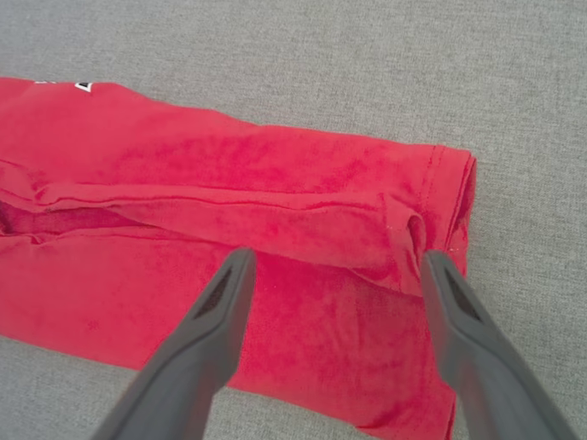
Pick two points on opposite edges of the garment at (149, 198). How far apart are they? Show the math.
Real span ~ 14.0 cm
Edge pixels: (114, 363), (169, 105)
Span in the image = sqrt((169 - 114)**2 + (363 - 105)**2) = 264 px
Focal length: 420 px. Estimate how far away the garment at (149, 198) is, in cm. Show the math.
Depth = focal length * real span / span in the image = 420 * 14.0 / 264 = 22.3 cm
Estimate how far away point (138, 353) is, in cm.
20.7
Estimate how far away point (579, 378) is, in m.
0.17
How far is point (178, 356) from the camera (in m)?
0.07
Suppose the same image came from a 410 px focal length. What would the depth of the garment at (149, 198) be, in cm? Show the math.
Depth = focal length * real span / span in the image = 410 * 14.0 / 264 = 21.7 cm
